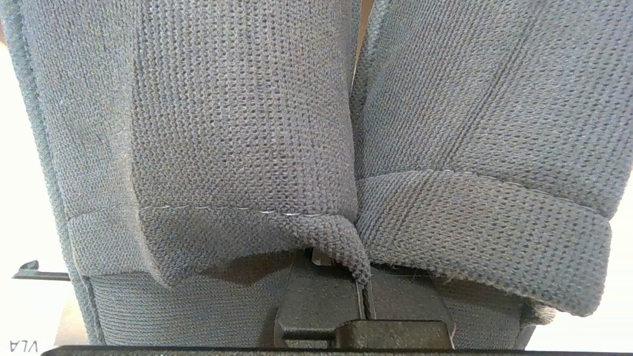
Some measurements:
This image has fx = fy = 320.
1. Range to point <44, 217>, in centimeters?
approximately 60.7 centimeters
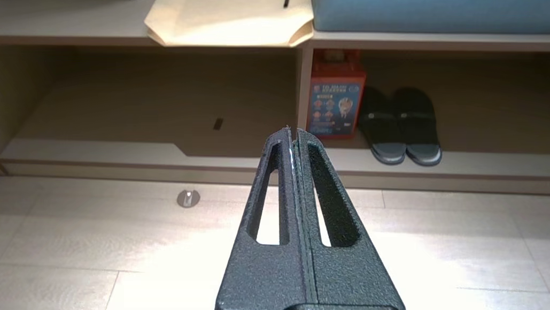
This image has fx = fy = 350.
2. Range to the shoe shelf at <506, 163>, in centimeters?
approximately 88.4 centimeters
